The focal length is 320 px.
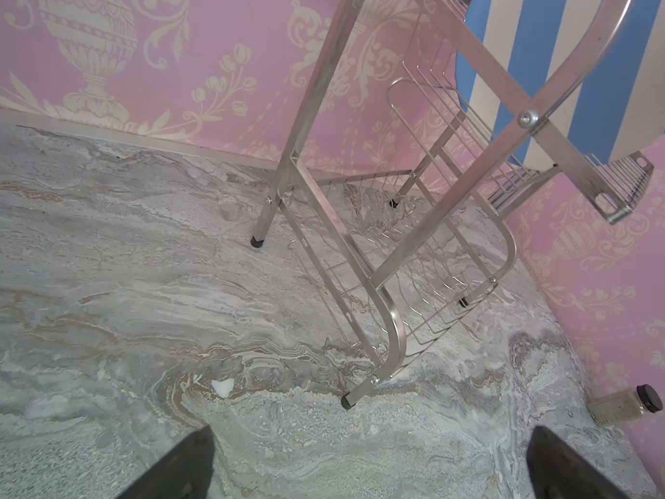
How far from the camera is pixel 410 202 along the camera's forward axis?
691mm

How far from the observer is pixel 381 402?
40.1cm

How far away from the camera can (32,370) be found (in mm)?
293

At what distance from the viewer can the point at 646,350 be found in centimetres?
59.6

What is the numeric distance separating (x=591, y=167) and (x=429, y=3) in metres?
0.14

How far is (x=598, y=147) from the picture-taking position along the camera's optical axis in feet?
0.88

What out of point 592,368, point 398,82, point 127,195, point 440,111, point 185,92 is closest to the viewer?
point 127,195

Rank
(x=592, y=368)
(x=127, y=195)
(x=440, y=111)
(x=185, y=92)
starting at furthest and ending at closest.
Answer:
(x=592, y=368)
(x=440, y=111)
(x=185, y=92)
(x=127, y=195)

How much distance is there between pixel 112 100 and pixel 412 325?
500 mm

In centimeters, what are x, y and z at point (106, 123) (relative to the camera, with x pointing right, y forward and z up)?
(-29.8, 47.9, 15.6)

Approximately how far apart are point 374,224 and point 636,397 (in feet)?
1.78

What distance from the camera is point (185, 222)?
432 millimetres

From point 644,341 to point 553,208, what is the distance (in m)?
0.34

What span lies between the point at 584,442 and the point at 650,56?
0.56 meters

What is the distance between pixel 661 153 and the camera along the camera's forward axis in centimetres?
59.1

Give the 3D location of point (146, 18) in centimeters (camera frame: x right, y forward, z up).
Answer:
(-20.3, 39.6, 23.9)

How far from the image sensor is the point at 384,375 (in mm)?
313

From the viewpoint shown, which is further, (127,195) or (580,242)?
(580,242)

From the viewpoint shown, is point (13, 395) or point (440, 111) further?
point (440, 111)

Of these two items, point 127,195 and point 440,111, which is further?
point 440,111

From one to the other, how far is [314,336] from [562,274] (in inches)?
26.74

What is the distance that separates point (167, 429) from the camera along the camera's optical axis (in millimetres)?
303

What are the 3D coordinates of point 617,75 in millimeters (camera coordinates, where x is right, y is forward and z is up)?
(257, 268, 147)
